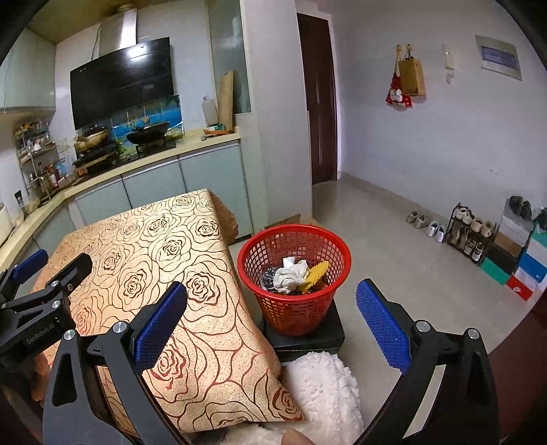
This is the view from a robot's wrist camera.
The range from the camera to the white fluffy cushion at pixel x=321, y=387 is 25.5cm.
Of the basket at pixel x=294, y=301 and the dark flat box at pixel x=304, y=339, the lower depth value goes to the basket.
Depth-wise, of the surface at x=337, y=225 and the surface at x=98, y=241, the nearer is the surface at x=98, y=241.
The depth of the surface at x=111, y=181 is 92.7cm.
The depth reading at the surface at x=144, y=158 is 98.7cm.
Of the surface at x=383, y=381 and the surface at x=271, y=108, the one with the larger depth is the surface at x=271, y=108.
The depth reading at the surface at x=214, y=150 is 115.7cm.
